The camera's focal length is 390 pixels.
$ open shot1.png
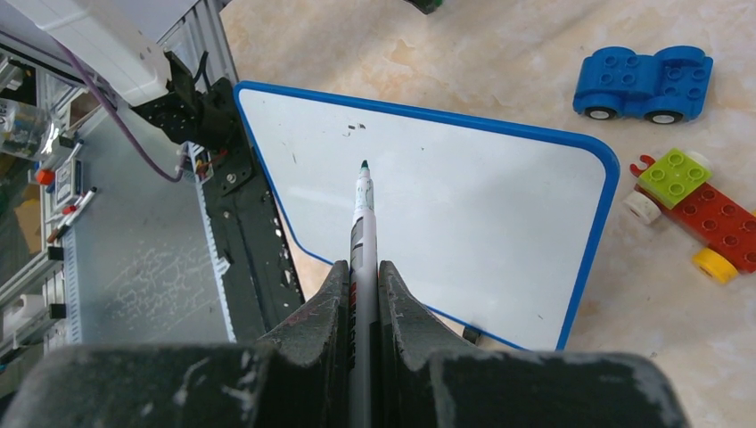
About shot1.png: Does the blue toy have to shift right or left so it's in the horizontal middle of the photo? Left.
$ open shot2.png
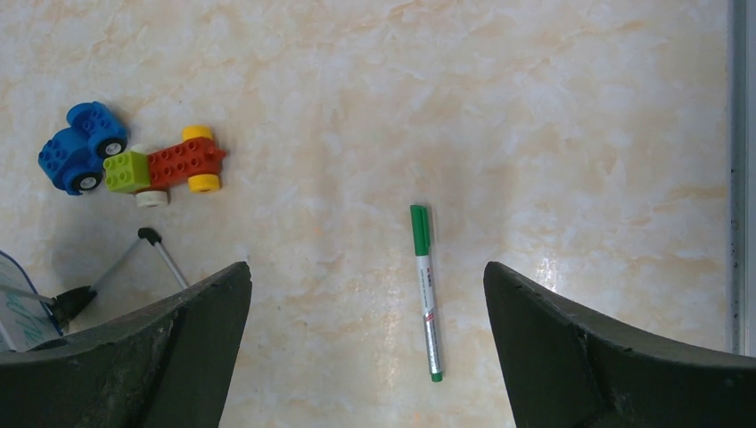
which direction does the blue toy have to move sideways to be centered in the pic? Right.
